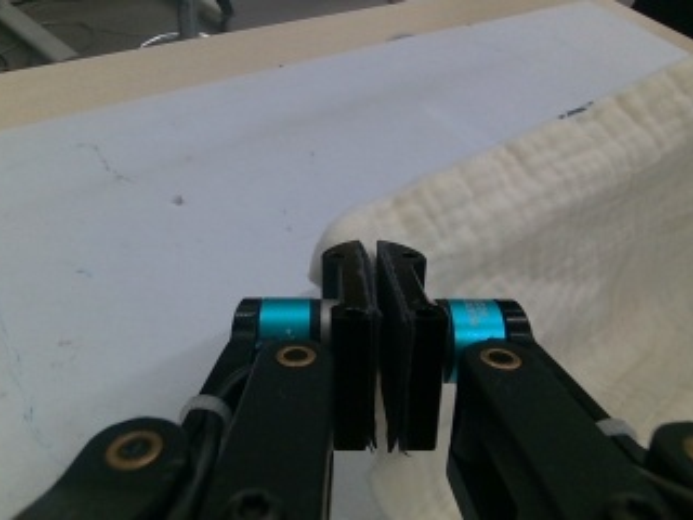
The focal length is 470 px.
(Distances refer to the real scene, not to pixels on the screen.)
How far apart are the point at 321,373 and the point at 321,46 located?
34.9 cm

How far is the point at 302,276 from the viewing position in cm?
22.1

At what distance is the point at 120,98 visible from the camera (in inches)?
11.13

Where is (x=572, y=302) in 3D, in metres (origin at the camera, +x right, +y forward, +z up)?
(0.093, 0.198, -0.017)

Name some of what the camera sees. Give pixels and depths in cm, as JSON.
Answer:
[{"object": "cloth", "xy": [622, 237], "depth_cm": 20.1}]

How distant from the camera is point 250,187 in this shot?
253 millimetres

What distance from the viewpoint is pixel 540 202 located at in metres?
0.170

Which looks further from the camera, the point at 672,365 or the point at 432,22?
the point at 432,22

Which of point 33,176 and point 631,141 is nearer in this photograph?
point 631,141

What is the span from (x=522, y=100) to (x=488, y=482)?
1.158ft

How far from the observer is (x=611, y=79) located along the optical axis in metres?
0.416

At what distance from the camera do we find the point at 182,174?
250 millimetres

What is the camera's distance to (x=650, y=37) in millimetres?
498

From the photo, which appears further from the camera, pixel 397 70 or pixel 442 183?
pixel 397 70

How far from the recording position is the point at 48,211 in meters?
0.218

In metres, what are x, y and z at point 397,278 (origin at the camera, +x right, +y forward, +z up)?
(0.010, 0.092, -0.004)

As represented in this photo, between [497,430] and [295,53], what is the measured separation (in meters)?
0.345

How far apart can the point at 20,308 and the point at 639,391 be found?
265mm
